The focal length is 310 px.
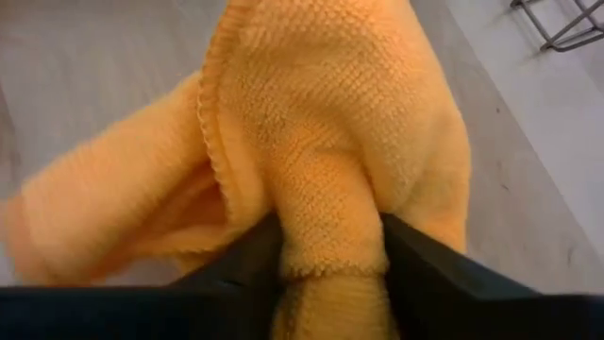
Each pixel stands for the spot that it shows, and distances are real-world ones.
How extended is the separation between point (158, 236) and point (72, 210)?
0.027m

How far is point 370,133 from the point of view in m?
0.087

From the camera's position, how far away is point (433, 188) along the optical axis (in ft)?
0.332

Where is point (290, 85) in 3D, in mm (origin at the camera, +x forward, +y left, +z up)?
(86, 4, 24)

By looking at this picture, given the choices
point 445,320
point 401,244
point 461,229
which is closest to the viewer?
point 445,320

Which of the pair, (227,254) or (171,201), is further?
(171,201)

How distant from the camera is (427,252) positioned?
0.075 metres

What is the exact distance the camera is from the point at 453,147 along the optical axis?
10.1 cm

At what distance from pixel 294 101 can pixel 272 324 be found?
0.209 feet

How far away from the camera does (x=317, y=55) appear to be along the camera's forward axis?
0.270ft

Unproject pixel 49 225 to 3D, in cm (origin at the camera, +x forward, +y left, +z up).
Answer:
(9.3, 7.8, -1.6)

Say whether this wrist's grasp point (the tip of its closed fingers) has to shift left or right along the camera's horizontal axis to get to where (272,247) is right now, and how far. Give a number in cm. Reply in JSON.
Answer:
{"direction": "left", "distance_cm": 1.9}

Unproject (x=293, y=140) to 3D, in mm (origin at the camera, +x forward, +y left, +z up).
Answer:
(91, 3, 9)

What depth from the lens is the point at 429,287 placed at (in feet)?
0.230

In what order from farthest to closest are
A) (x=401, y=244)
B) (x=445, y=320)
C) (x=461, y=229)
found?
(x=461, y=229)
(x=401, y=244)
(x=445, y=320)

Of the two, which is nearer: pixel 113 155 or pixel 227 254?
pixel 227 254

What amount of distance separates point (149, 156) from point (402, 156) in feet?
0.256

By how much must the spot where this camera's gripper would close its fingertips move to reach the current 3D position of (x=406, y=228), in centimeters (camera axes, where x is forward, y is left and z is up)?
(-1.8, -2.0, 0.2)

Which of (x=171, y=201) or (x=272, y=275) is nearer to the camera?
(x=272, y=275)

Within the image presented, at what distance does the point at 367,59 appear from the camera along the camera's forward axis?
8.2cm

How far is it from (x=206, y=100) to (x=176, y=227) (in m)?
0.047

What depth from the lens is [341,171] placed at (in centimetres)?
9.0

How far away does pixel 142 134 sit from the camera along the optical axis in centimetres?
9.8

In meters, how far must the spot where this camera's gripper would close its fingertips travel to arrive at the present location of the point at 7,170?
0.128

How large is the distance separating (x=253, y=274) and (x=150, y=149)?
5.8 centimetres

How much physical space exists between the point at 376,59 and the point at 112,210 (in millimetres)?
91
